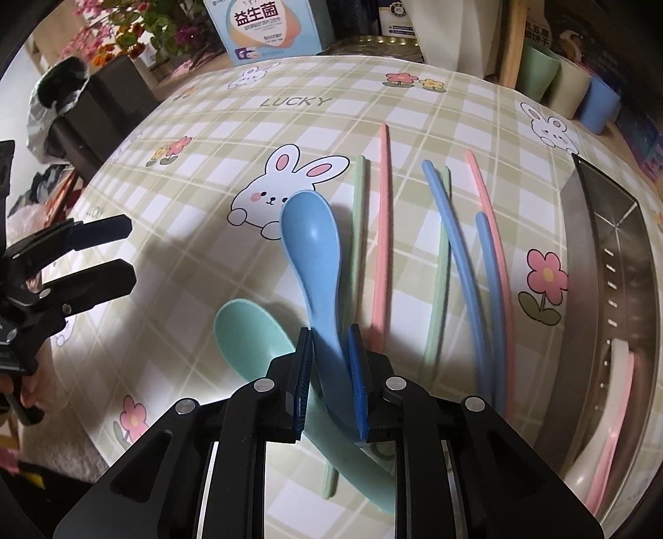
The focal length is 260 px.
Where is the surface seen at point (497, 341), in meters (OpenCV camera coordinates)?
(0.094, 0.036, 0.115)

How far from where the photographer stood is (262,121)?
24.1 cm

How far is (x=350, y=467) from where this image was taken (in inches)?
3.88

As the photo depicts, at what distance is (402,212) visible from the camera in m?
0.160

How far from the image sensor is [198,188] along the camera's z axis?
0.213 m

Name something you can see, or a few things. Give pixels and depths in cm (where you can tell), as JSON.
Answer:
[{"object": "blue spoon", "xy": [310, 236], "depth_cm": 15.1}, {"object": "metal utensil tray", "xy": [576, 249]}, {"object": "mint spoon", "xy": [249, 331], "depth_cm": 13.2}]

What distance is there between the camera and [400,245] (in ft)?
0.495

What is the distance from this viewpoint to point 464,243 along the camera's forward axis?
0.144 metres

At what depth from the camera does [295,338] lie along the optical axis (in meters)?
0.140

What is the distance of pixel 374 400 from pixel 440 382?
0.062 m

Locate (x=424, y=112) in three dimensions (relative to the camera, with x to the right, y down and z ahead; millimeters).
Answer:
(97, -162, 204)

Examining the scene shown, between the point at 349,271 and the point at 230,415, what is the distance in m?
0.106

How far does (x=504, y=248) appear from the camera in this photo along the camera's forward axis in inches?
5.38

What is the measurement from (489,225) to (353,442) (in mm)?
154

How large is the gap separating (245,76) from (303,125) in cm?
26.4

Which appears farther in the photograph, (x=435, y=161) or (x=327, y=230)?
(x=435, y=161)

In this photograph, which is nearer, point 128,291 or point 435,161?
point 128,291

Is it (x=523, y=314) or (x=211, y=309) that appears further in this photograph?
(x=211, y=309)
